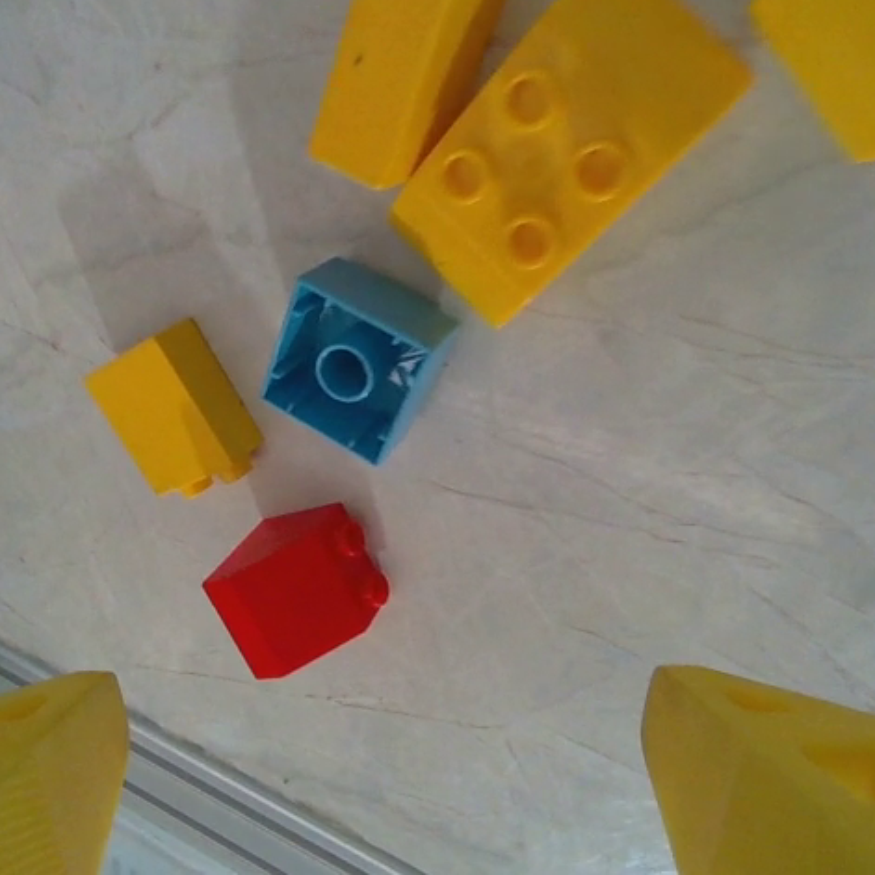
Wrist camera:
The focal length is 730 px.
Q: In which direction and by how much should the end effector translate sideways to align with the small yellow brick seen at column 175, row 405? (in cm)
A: 5.1 left
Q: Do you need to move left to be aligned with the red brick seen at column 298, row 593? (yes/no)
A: Yes
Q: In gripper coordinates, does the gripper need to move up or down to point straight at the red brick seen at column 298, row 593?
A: down
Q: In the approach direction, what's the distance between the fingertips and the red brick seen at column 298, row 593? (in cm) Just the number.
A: 8.2
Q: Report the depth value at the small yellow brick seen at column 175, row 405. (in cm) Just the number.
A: 18.5
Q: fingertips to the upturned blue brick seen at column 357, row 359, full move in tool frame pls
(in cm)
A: 0.5 left, 1.6 up, 8.3 forward
